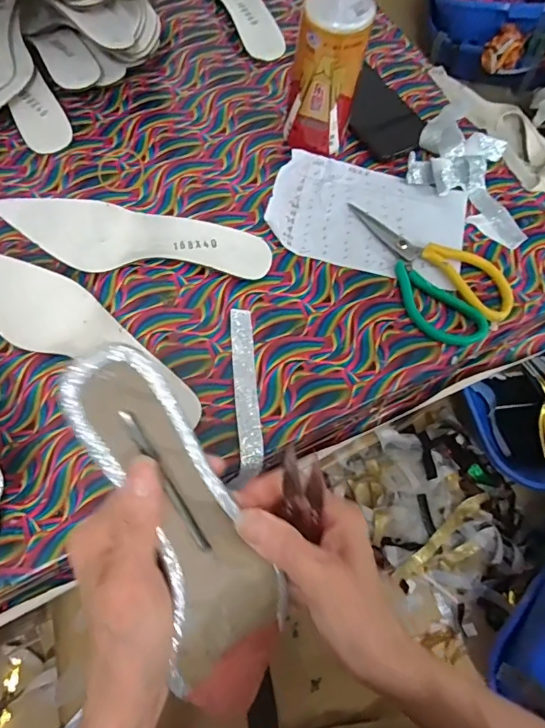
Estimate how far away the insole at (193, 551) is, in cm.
26.0
